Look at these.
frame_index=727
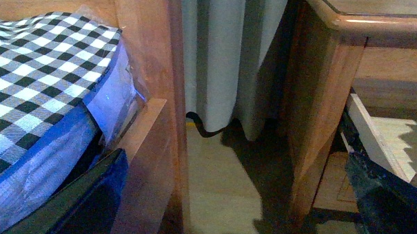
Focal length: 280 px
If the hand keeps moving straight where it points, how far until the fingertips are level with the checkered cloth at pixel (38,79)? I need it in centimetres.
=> 11.1 cm
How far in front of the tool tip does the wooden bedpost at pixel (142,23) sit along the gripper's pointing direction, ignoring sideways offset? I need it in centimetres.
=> 22.0 cm
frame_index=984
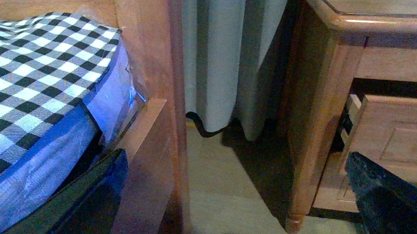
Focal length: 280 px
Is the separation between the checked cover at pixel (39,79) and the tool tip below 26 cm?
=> Yes
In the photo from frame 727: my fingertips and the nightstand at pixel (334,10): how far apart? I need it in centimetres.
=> 33.8 cm
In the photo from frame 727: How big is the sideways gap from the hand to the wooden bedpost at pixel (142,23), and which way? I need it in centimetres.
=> Left 8.1 cm
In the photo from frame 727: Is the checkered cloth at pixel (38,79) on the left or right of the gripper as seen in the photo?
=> Left
